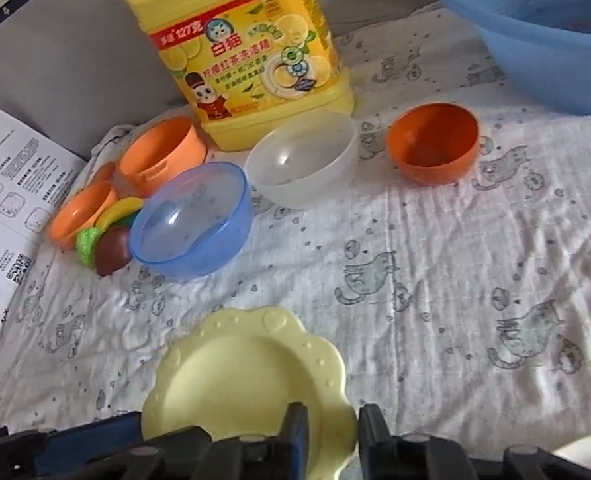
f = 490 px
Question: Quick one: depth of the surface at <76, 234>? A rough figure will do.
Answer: Approximately 47 centimetres

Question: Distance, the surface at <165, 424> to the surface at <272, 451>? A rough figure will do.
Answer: Approximately 8 centimetres

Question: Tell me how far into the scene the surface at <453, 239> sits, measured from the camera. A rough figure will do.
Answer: Approximately 30 centimetres

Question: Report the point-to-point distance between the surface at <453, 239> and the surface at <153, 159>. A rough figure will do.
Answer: Approximately 35 centimetres

